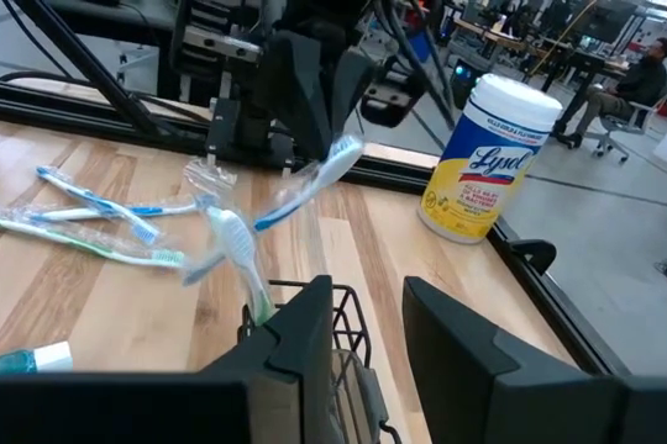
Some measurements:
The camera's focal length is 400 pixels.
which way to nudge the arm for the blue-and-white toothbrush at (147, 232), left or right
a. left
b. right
a
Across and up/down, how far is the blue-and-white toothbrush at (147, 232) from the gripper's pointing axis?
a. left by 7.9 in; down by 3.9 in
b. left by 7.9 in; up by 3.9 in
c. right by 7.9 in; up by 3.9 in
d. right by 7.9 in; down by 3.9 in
a
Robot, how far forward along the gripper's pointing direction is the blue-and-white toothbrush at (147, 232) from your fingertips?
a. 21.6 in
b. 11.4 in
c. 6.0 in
b
